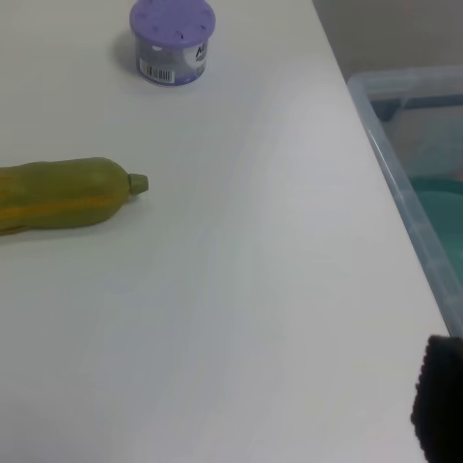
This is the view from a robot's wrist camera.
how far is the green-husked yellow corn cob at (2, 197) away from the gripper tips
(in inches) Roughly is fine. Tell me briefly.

The green-husked yellow corn cob at (2, 197) is located 13 inches from the end effector's fingertips.

